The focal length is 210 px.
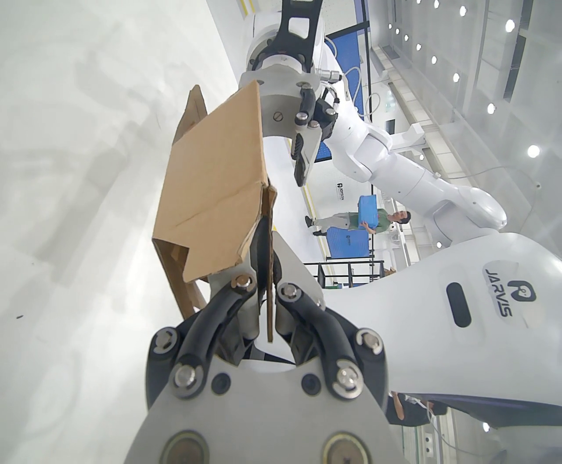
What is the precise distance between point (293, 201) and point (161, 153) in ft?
9.424

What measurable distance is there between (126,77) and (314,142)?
0.273m

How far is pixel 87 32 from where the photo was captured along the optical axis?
204mm

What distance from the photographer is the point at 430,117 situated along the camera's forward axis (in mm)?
4576

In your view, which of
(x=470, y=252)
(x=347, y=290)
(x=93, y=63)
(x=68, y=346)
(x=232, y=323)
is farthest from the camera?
(x=347, y=290)

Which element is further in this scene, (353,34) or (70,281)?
(353,34)

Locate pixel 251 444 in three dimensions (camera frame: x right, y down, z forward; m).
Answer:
(-0.004, 0.047, 0.045)

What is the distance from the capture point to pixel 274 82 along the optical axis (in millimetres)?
171

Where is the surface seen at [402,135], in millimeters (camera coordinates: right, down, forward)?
(3127, -2325, 4767)

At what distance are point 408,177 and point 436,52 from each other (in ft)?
19.117

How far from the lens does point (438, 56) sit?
386.7 cm

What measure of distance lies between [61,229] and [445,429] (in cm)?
611.5

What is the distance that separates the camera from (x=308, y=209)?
391.5cm

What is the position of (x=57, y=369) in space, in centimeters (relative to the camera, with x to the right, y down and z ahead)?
(-18.9, 11.9, 16.9)

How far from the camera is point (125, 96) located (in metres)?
0.251

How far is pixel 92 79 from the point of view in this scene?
213mm

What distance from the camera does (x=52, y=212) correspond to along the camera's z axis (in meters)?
0.179

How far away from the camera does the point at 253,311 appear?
0.301 feet

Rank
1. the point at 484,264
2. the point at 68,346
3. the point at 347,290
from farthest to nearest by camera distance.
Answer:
the point at 347,290, the point at 484,264, the point at 68,346

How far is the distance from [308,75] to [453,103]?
581.1cm

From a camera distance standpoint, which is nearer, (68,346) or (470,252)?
(68,346)

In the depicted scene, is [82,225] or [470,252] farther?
[470,252]

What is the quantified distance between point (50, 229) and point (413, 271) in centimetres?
53.2
